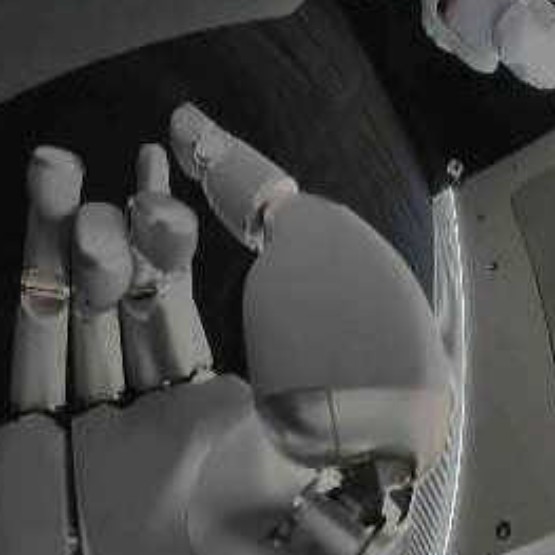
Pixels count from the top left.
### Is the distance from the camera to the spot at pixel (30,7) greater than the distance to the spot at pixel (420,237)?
no

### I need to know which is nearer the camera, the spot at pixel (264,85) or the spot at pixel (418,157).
the spot at pixel (264,85)

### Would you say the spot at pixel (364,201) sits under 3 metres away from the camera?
yes

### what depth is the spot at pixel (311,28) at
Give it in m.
roughly 1.73 metres

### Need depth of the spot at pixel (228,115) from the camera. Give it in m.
roughly 1.05 metres

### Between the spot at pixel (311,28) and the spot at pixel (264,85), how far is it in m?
roughly 0.89 metres

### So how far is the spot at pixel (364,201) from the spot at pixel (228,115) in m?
roughly 1.10 metres

